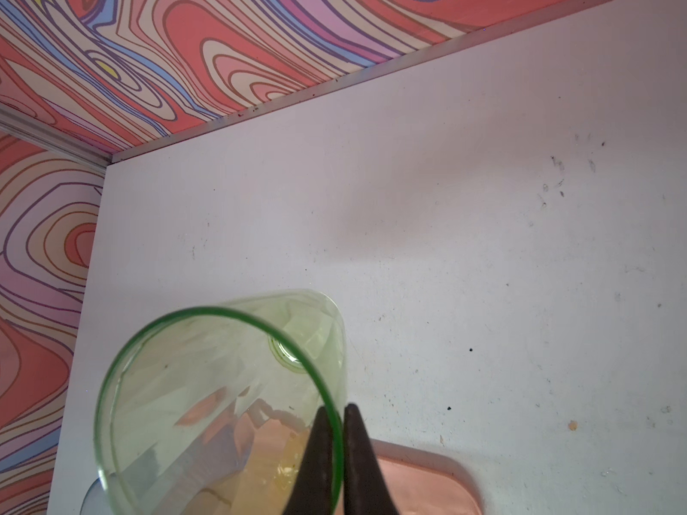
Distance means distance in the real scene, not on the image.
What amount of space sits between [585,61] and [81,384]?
873 mm

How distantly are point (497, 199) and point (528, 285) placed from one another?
0.087 metres

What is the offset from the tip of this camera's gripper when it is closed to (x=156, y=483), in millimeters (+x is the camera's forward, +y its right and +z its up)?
(6, -62, -25)

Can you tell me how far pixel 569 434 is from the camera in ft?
0.829

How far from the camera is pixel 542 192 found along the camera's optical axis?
0.293 meters

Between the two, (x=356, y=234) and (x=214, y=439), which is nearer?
(x=214, y=439)

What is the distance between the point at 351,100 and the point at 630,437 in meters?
0.435

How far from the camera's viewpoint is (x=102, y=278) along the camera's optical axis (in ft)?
1.831

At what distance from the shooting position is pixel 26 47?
40.2cm

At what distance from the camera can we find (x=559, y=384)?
261 millimetres

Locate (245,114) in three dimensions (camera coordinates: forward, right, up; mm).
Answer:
(503, -174, 236)

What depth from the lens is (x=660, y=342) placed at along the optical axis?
0.795 feet

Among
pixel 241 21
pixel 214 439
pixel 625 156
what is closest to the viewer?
pixel 214 439

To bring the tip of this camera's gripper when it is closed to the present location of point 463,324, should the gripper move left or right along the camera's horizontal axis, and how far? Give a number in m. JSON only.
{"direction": "right", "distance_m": 0.126}

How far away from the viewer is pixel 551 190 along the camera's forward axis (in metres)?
0.290

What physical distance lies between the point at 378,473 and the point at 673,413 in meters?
0.304

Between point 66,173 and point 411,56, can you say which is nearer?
point 411,56

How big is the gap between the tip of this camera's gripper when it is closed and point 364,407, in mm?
251

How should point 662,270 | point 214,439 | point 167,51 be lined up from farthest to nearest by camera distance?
1. point 167,51
2. point 662,270
3. point 214,439

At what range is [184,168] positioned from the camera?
517mm

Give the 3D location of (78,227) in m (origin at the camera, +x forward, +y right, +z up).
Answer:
(0.619, -0.588, 0.063)

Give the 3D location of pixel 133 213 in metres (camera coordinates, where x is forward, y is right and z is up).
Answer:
(0.555, -0.415, 0.080)

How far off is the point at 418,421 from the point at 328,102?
0.398 m

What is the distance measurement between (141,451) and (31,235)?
712 mm

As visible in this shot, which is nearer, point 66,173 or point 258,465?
point 258,465

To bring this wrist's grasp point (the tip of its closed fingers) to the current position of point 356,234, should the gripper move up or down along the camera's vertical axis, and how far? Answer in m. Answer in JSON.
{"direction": "up", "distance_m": 0.077}

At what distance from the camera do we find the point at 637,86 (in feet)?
0.916
